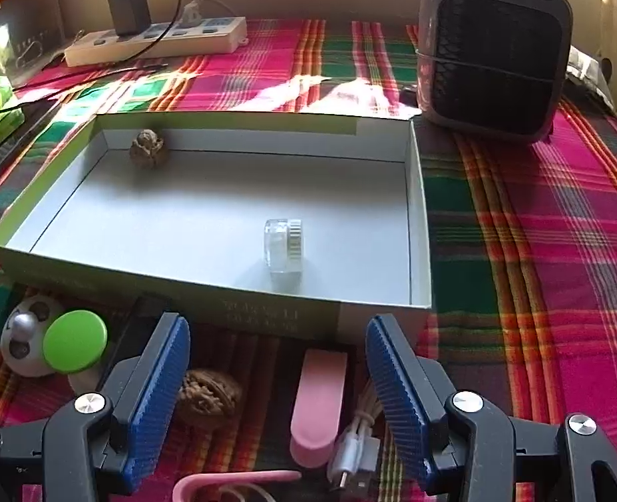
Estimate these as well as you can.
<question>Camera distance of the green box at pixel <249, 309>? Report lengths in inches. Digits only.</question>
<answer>6.9</answer>
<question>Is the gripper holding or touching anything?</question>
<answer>No, the gripper is open and doesn't appear to be holding anything.</answer>
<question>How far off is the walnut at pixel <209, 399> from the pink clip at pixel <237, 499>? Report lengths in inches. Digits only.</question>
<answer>1.7</answer>
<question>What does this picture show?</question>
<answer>A gripper with two blue-padded fingers is over a colourful plaid cloth, facing a shallow open box that holds a walnut and a small clear container, with various small items, a power strip and a dark boxy device around it.</answer>
